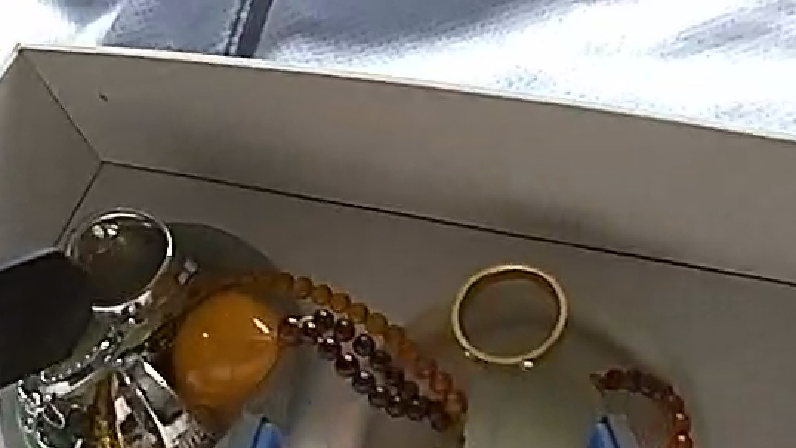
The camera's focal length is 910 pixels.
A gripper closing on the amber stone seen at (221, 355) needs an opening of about 2.4 cm.
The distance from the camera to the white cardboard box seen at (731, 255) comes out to 17.0 cm.
